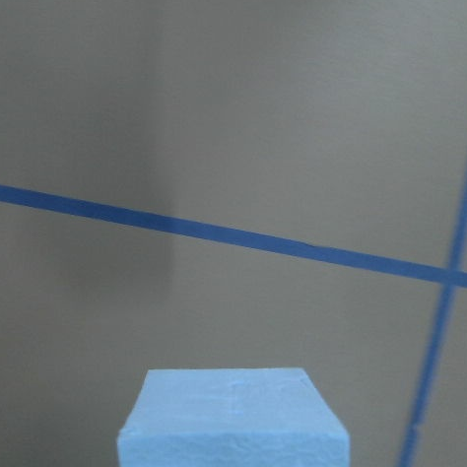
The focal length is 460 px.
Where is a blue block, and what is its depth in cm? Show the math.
Position in the image: (230, 417)
Edges: (129, 417), (335, 417)
Apparent size = 335 - 129 = 206 px
Real size ≈ 4.9 cm
Depth = focal length · real size / apparent size = 460 · 4.9 / 206 = 10.9 cm
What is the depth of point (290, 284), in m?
0.25
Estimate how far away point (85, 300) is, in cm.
24.8
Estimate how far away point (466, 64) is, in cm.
24.8
